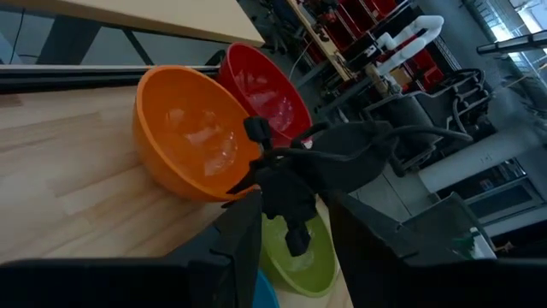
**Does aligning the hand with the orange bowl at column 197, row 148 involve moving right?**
nope

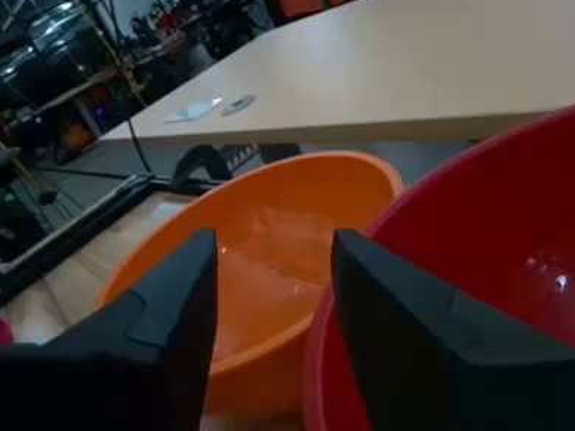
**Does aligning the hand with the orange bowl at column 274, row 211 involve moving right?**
yep

